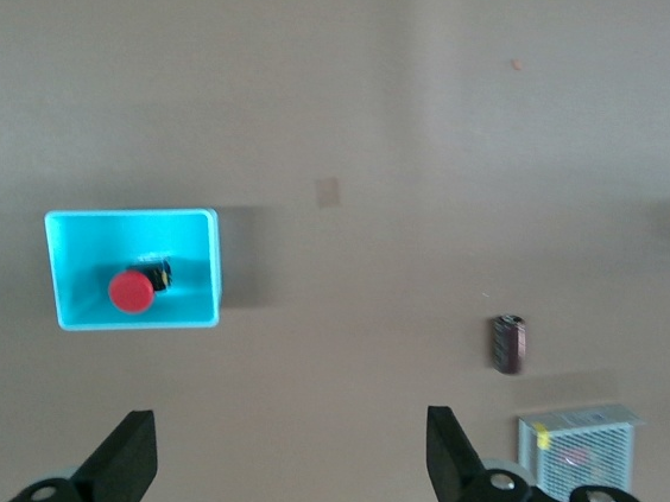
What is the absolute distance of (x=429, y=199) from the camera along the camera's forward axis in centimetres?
49.2

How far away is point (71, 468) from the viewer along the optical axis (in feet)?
1.705

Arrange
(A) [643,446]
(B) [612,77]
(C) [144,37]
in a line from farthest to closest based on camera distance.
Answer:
(A) [643,446], (B) [612,77], (C) [144,37]

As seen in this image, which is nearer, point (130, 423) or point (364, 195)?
point (130, 423)

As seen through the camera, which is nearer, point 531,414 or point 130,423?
point 130,423

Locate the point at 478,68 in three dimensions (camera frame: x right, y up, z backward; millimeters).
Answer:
(145, 186, -468)

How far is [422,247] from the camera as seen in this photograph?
0.503m

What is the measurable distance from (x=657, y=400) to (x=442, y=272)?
1.063ft

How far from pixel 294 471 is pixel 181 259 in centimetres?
28.6

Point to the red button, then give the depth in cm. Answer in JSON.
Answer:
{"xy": [131, 291], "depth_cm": 40.4}

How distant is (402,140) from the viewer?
47.7 centimetres

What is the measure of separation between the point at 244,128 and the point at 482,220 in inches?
10.66

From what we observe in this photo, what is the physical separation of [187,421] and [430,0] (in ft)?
1.706

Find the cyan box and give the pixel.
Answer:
(209, 253)

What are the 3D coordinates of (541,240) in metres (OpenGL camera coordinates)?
(0.228, 0.012, -0.513)

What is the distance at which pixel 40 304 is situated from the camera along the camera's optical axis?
0.480 m

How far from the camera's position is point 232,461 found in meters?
0.537

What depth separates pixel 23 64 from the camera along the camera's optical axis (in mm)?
429

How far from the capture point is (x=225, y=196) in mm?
473
